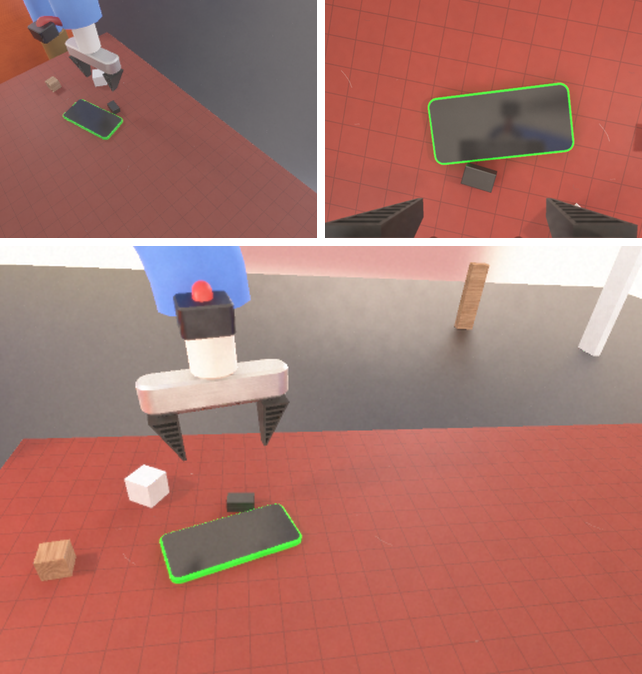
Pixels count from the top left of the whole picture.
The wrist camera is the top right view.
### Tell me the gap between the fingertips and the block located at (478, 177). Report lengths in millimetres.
About 73 mm

